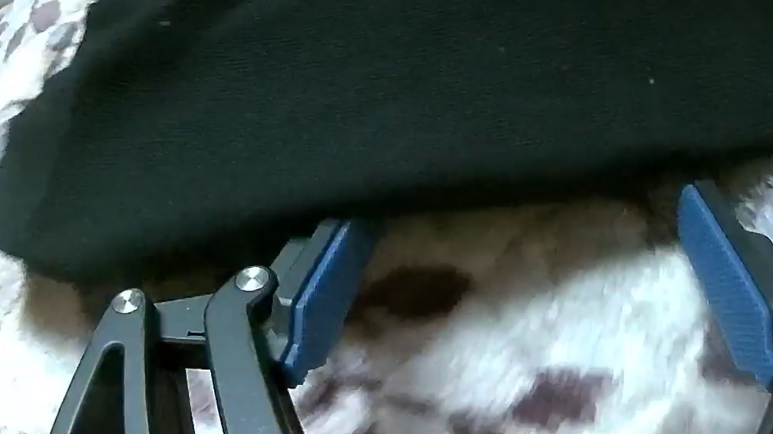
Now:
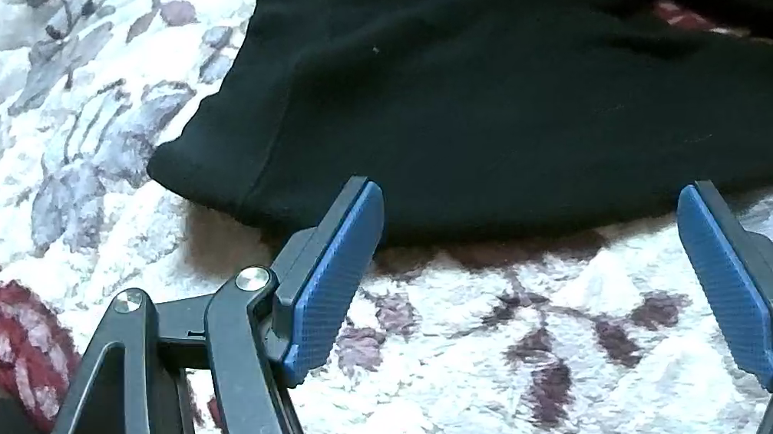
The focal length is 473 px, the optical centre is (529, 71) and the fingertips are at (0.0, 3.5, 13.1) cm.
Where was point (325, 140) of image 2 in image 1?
[107, 142]
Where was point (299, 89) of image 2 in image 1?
[91, 84]
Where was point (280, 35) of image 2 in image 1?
[117, 20]
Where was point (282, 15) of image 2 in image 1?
out of view
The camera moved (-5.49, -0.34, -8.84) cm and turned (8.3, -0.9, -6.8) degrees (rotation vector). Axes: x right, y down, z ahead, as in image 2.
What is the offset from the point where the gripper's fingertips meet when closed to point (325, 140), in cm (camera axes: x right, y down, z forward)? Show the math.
In image 1: (107, 142)
Lens distortion: too large to triangulate
Estimated depth ≈ 19.7 cm
Right of the camera ≈ -9.2 cm
Down from the camera ≈ 3.1 cm
Offset = (right, down, depth) - fingertips = (-9.2, 3.1, 19.7) - (0.0, 3.5, 13.1) = (-9.2, -0.4, 6.6) cm
Between the fingers? no
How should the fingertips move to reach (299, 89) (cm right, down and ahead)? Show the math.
In image 1: (91, 84)
Lens distortion: too large to triangulate
Estimated depth ≈ 20.7 cm
Right of the camera ≈ -11.0 cm
Down from the camera ≈ 0.8 cm
Offset = (right, down, depth) - fingertips = (-11.0, 0.8, 20.7) - (0.0, 3.5, 13.1) = (-11.0, -2.7, 7.6) cm
Between the fingers? no
